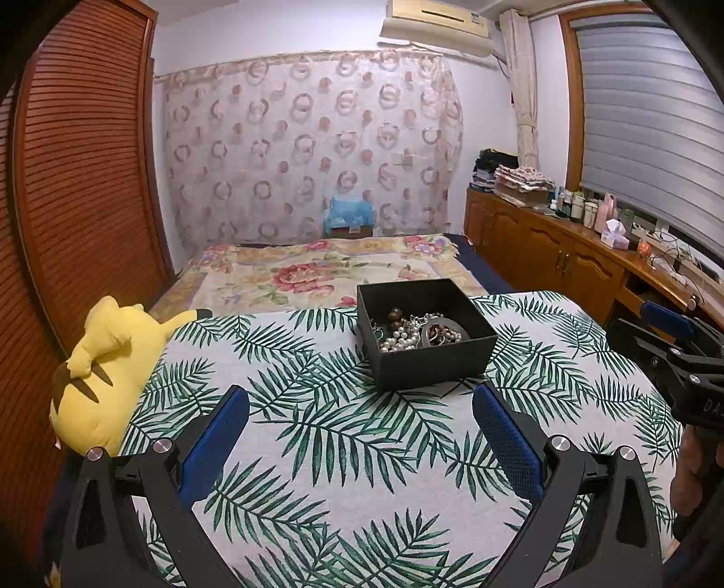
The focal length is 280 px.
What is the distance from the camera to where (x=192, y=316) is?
2.096 ft

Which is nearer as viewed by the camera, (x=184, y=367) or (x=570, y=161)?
(x=184, y=367)

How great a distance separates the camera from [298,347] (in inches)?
13.20

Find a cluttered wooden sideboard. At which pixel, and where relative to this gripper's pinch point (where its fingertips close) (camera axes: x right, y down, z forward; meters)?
[566, 244], offset (1.090, -0.373, 1.033)

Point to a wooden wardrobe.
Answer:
[82, 181]

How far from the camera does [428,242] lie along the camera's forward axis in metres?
1.467

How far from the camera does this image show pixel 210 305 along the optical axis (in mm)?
908

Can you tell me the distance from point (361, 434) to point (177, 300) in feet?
3.145

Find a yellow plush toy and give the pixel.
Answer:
(104, 366)

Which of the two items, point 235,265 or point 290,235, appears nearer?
point 235,265

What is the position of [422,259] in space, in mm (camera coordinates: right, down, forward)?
(293, -231, 1300)

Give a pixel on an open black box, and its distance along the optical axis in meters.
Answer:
(435, 362), 0.262 meters

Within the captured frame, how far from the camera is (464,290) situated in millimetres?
1050

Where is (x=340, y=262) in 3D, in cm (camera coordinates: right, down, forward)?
(-9.6, -21.2, 127.3)

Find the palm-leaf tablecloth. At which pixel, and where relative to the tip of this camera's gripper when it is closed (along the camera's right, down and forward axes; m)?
[317, 452], offset (-0.038, 0.091, 0.087)

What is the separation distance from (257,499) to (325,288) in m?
0.919

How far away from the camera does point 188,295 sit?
92.9 centimetres

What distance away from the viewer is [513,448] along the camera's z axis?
0.235 feet

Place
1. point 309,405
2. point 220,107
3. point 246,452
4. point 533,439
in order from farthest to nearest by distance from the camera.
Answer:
point 220,107
point 309,405
point 246,452
point 533,439

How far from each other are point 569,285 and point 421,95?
168.9 cm

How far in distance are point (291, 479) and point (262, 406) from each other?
0.087m

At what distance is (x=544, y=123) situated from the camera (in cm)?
141.5

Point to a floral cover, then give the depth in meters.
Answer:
[317,267], 1.232 meters
